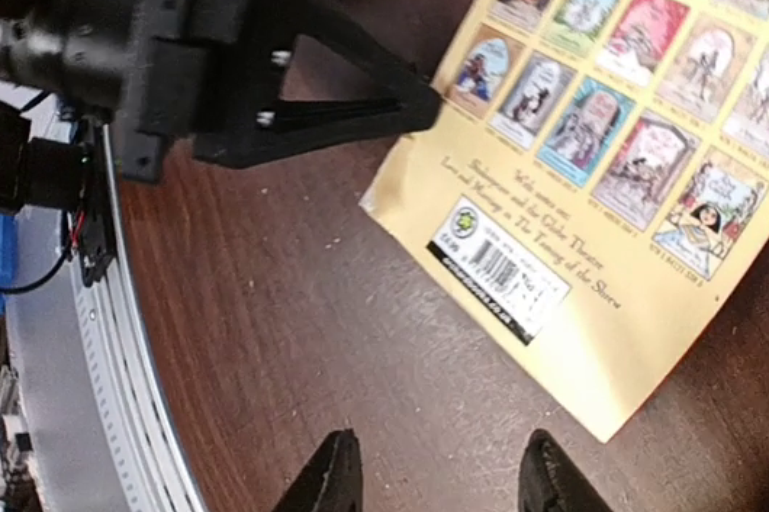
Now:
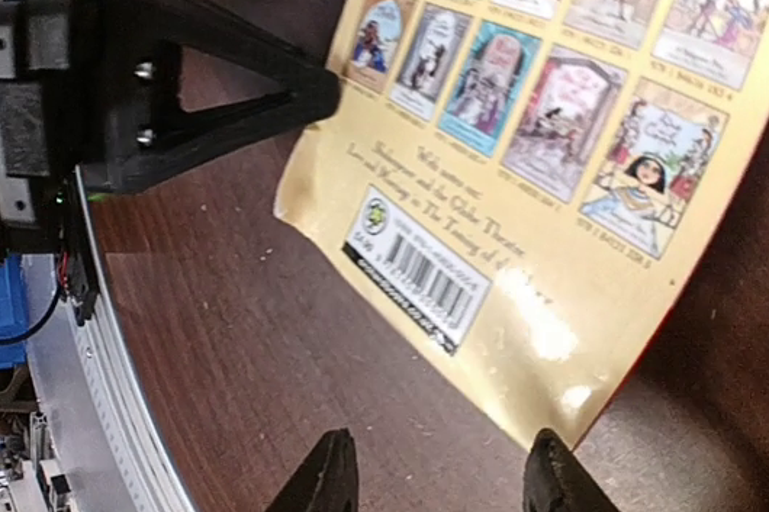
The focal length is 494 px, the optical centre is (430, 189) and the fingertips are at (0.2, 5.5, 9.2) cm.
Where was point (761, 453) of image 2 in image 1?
[759, 444]
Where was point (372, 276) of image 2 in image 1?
[455, 273]
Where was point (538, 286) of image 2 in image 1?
[610, 293]
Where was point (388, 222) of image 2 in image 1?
[477, 229]
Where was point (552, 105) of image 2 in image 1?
[638, 155]
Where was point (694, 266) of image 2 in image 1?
[733, 288]
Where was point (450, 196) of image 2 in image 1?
[542, 214]
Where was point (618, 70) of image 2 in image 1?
[694, 137]
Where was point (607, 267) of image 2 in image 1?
[668, 283]
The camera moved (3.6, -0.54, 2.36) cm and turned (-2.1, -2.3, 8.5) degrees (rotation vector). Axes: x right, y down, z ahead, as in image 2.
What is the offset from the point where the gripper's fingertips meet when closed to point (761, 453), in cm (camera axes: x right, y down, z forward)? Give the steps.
In image 1: (759, 444)
Lens distortion: significant, but it mostly cancels in the depth
Without the rotation = (759, 444) rotated by (2.1, 2.3, -8.5) degrees = (816, 376)
Shift in y = 376 - 453 = -77 px
Pixels from centre = 376 - 189 = 187 px
Depth = (focal length · move down - pixels from centre · move ahead) / shift = (494 · (-0.54) - 187 · 2.36) / (-77) = (-266.76 - 441.32) / (-77) = -708.08 / (-77) = 9.2 cm
Right of the camera ≈ 8.3 cm
Down from the camera ≈ 6.6 cm
From the fingertips = (right, down, depth) - fingertips = (8.3, 6.6, 9.2) - (0.2, 5.5, 9.2) = (8.1, 1.1, 0.0) cm
Between the fingers? no
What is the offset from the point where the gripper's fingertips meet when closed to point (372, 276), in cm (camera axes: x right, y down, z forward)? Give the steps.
In image 1: (455, 273)
Lens distortion: small
Without the rotation = (455, 273) rotated by (2.1, 2.3, -8.5) degrees = (485, 249)
Shift in x = 485 - 372 = 113 px
Pixels from centre = 485 - 430 = 55 px
Depth = (focal length · move right - pixels from centre · move ahead) / shift = (494 · 3.6 - 55 · 2.36) / 113 = (1778.4 - 129.8) / 113 = 1648.6 / 113 = 14.6 cm
Right of the camera = (x - centre x) · depth / focal length = (372 - 430) · 14.6 / 494 = -1.7 cm
Down from the camera = (y - centre y) · depth / focal length = (276 - 189) · 14.6 / 494 = 2.6 cm
From the fingertips = (right, down, depth) - fingertips = (-1.7, 2.6, 14.6) - (0.2, 5.5, 9.2) = (-1.9, -2.9, 5.4) cm
Between the fingers? no
